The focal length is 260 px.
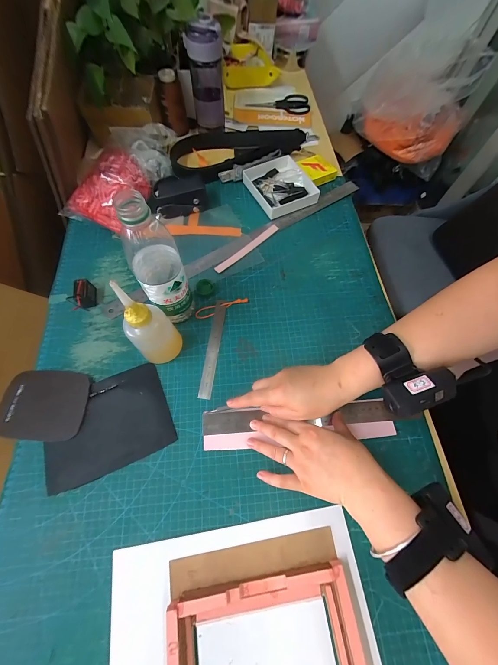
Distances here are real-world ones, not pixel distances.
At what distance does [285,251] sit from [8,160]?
2.074ft

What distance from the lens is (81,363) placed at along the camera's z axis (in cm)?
42.0

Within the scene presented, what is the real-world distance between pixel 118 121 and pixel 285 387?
0.699 metres

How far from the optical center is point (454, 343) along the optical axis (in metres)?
0.278

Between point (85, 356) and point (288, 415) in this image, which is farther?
point (85, 356)

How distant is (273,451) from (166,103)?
0.738 meters

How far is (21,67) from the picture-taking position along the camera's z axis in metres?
0.484

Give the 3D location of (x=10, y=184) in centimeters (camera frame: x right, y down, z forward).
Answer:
(-53.6, -33.2, 59.1)

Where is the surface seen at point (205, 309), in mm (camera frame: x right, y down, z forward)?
(-77, -40, 459)

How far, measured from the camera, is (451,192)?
3.714 feet

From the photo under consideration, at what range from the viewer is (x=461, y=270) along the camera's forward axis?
2.442ft

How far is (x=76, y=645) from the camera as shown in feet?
0.954

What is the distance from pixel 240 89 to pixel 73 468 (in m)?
0.968

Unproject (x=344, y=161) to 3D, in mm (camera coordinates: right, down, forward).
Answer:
(436, -786, 1208)

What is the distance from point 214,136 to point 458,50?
1.150 metres

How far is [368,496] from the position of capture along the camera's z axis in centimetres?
26.1

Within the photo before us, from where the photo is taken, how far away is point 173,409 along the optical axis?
1.292ft

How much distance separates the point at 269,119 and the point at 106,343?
2.279 feet

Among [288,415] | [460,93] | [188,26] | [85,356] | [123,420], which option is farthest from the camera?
[460,93]

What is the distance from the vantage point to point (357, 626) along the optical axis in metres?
0.301

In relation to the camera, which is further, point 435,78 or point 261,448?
point 435,78

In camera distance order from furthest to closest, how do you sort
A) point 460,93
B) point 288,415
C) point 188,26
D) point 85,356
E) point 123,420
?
point 460,93 > point 188,26 > point 85,356 > point 123,420 > point 288,415

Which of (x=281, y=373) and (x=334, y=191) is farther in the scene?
(x=334, y=191)
